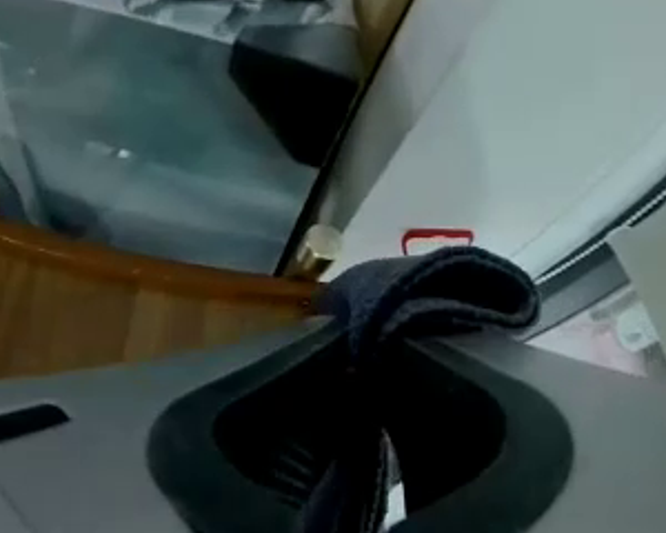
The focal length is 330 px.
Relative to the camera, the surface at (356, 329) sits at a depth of 10.3 cm.
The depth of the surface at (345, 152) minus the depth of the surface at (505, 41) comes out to 15.1 cm.
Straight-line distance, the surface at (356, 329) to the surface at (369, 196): 13.5 cm.
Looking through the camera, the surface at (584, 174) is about 20.5 cm away.
